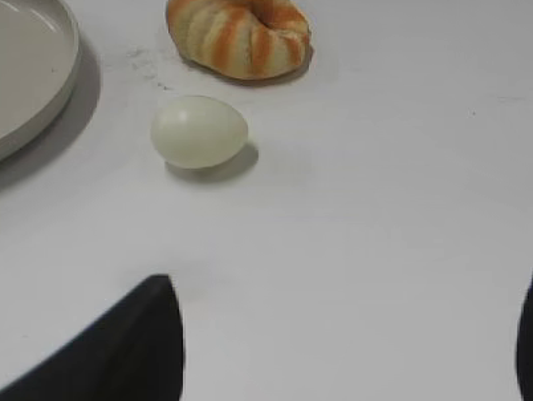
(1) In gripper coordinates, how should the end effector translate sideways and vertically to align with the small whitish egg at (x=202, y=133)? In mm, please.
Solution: 88 left, 59 down
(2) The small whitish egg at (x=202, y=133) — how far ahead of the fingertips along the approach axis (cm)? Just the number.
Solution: 27.6
